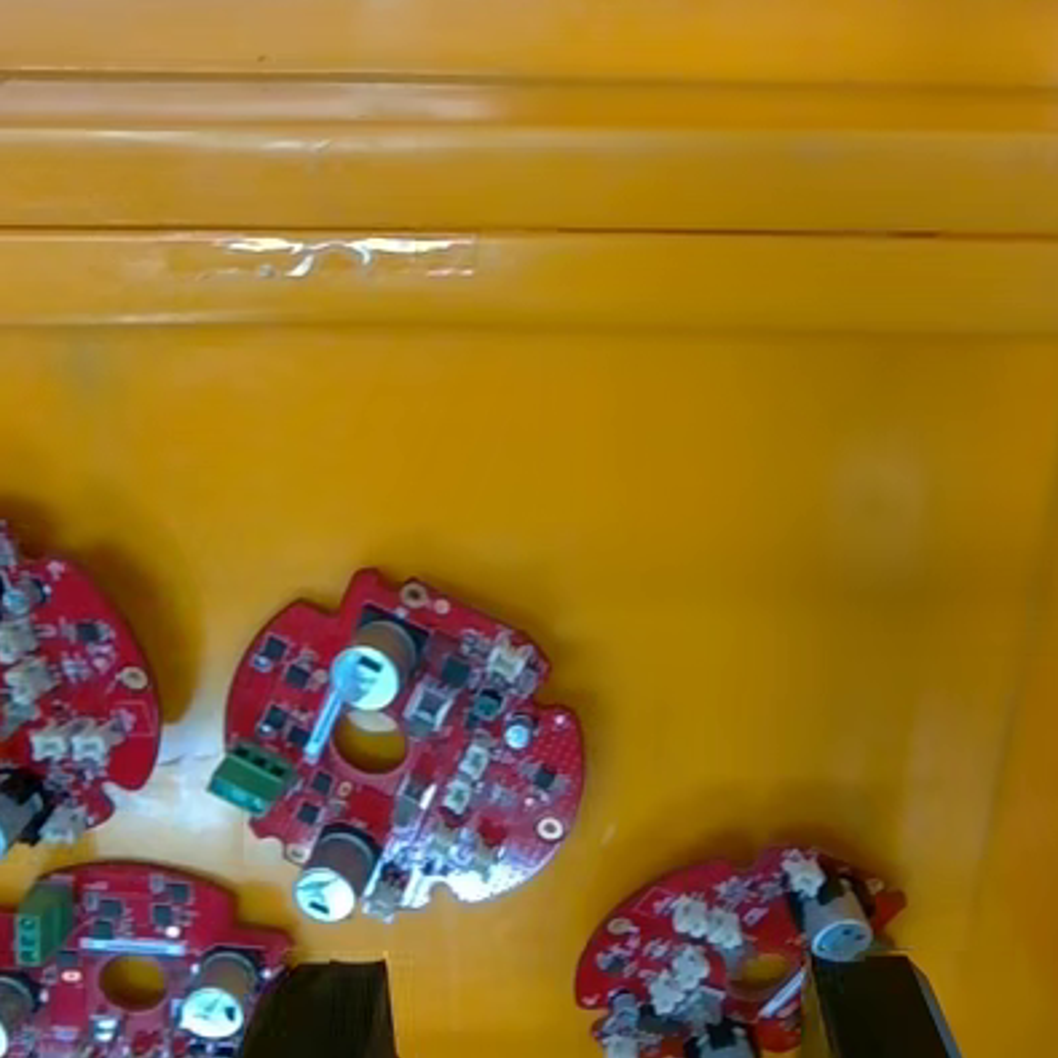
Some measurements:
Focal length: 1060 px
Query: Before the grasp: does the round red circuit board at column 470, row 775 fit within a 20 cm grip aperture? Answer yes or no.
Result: Yes
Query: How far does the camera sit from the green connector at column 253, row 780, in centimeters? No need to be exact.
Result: The estimated depth of the green connector at column 253, row 780 from the camera is 26 cm.
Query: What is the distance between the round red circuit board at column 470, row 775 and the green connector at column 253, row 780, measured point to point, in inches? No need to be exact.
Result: The estimated distance from the green connector at column 253, row 780 to the round red circuit board at column 470, row 775 is 2 in.
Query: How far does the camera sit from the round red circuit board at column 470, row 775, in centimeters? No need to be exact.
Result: The camera sees the round red circuit board at column 470, row 775 at a depth of 26 cm.
